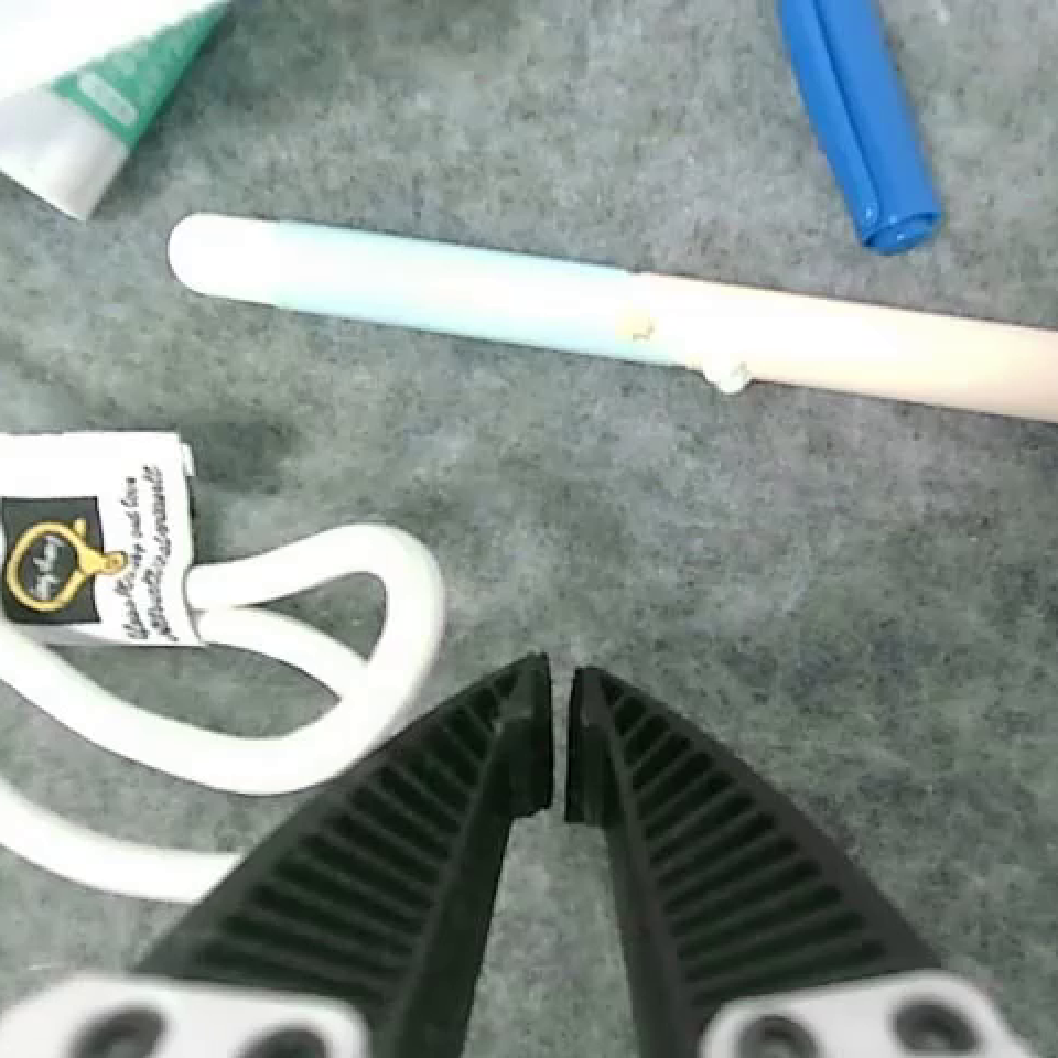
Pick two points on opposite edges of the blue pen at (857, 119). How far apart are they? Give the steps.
Real size ~ 1.3 cm
Edges: (815, 134), (907, 103)
Apparent size = sqrt((907 - 815)**2 + (134 - 103)**2) = 97 px
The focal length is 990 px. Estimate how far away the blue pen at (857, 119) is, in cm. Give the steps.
Depth = focal length * real size / apparent size = 990 * 1.3 / 97 = 13.3 cm
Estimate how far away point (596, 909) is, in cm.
14.3
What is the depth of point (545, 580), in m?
0.14
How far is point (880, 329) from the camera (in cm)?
13.6
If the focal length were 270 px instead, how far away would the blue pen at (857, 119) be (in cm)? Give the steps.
Depth = focal length * real size / apparent size = 270 * 1.3 / 97 = 3.6 cm
